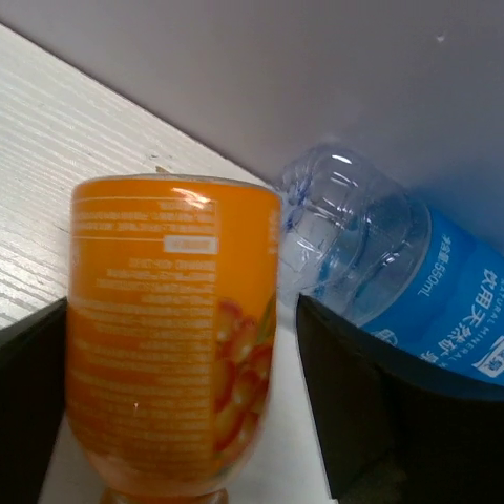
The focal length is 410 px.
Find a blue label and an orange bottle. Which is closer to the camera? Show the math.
Blue label: at (466, 314), depth ≈ 14.2 cm
Orange bottle: at (172, 310), depth ≈ 9.4 cm
Comparison: 9.4 < 14.2
Closer to the camera: orange bottle
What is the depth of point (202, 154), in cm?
18.6
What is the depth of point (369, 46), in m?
0.12
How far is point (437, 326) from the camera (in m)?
0.14
